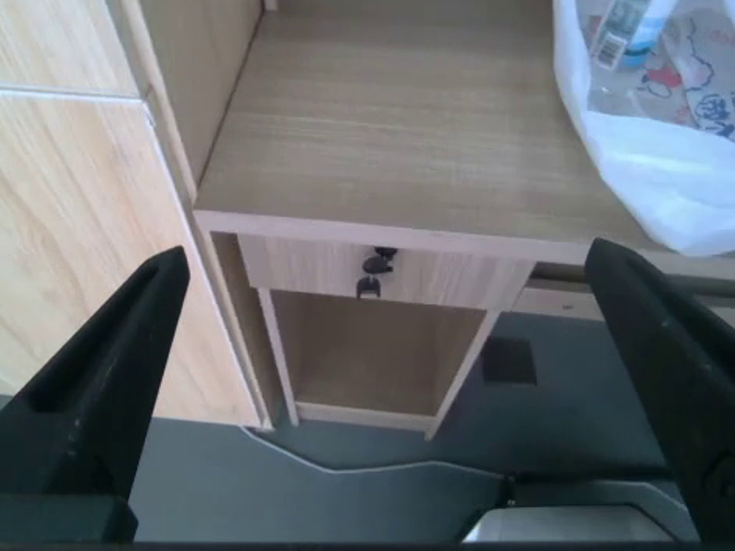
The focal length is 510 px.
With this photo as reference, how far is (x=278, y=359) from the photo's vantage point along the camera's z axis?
0.782 meters

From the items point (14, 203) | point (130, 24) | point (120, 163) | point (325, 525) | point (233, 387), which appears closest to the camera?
point (130, 24)

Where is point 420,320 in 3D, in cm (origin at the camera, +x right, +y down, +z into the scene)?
(10.9, 9.5, 107.6)

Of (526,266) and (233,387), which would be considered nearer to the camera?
(526,266)

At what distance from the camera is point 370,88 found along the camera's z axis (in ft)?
1.830

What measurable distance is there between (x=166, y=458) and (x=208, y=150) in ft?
2.522

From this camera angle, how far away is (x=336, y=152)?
19.63 inches

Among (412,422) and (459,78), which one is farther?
(412,422)

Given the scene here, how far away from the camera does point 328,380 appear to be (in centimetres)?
99.3

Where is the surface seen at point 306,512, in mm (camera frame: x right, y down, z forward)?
(-117, 457, 980)

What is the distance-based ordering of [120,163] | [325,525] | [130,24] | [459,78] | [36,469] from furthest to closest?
[325,525] > [459,78] > [120,163] > [130,24] > [36,469]

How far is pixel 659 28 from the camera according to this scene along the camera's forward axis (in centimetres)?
49.6

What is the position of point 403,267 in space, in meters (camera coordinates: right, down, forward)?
(0.036, -0.007, 0.523)

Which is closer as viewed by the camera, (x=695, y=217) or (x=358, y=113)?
(x=695, y=217)

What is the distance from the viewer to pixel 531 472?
1050mm

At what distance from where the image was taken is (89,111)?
36.8 cm

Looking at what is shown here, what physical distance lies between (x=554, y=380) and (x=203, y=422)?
29.81 inches

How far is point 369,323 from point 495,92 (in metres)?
0.592

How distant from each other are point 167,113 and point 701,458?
399 mm

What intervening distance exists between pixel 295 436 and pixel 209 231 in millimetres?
676

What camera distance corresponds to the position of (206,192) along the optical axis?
0.461m

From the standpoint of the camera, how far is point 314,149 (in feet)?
1.635

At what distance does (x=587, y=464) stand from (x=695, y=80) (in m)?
0.772
